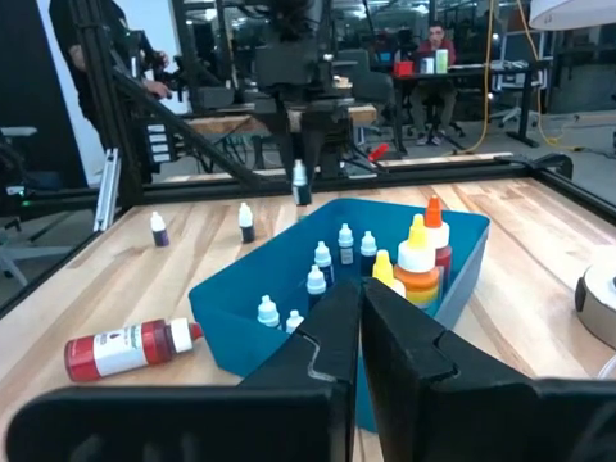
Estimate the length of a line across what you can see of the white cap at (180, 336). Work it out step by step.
Physical span ≈ 2.7 cm
Edges: (178, 318), (183, 350)
Apparent span = √((183 − 178)² + (350 − 318)²) = 32 px
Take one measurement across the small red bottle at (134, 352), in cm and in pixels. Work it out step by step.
Physical span ≈ 3.3 cm
Edges: (128, 327), (138, 367)
Apparent span = √((138 − 128)² + (367 − 327)²) = 41 px
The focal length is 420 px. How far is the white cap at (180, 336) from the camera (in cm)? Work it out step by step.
Distance = focal length × physical span ÷ apparent span = 420 × 2.7 ÷ 32 = 35.4 cm
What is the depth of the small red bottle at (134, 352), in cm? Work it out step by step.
Distance = focal length × physical span ÷ apparent span = 420 × 3.3 ÷ 41 = 33.8 cm
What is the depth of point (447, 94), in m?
3.605
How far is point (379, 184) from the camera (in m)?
0.754
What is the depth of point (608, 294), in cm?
34.8
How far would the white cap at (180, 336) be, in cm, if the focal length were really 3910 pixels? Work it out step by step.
Distance = focal length × physical span ÷ apparent span = 3910 × 2.7 ÷ 32 = 329.9 cm
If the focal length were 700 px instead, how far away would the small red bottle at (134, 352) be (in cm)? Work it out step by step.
Distance = focal length × physical span ÷ apparent span = 700 × 3.3 ÷ 41 = 56.3 cm
